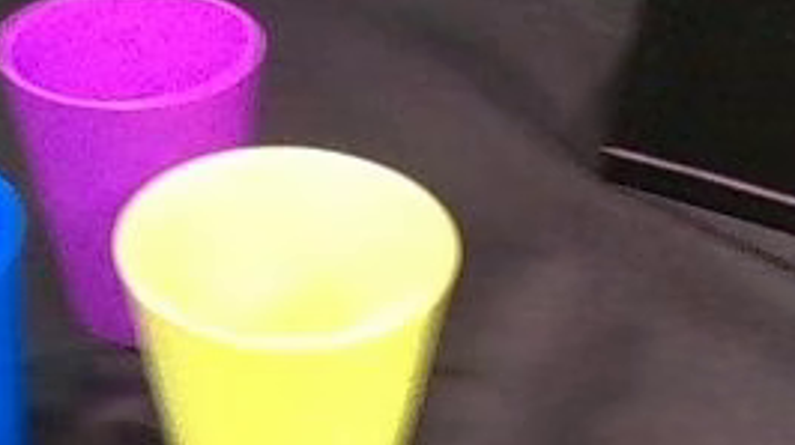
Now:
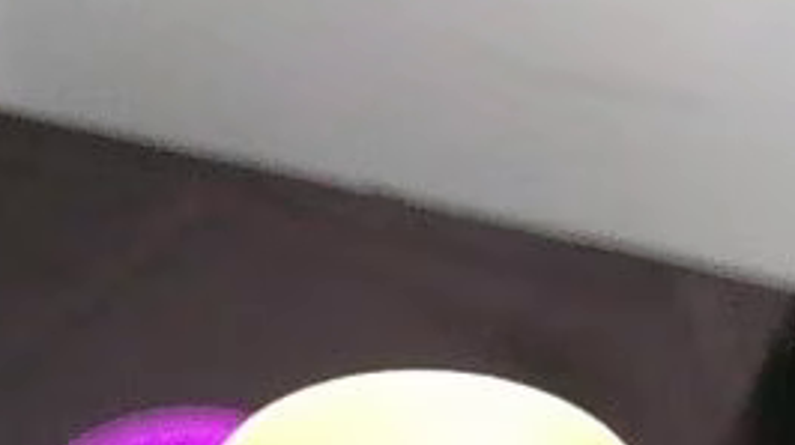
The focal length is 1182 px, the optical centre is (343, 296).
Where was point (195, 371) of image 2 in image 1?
hidden
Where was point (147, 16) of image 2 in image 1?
out of view
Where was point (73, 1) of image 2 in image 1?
out of view
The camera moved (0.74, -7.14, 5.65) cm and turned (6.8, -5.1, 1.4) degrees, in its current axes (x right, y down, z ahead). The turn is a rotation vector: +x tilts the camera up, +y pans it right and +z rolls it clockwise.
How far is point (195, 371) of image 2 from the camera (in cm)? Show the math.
Same point in image 1: hidden, so can't triangulate
Estimated depth ≈ 41.9 cm
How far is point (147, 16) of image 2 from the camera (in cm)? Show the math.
Same point in image 1: out of view, so can't triangulate
Estimated depth ≈ 89.8 cm
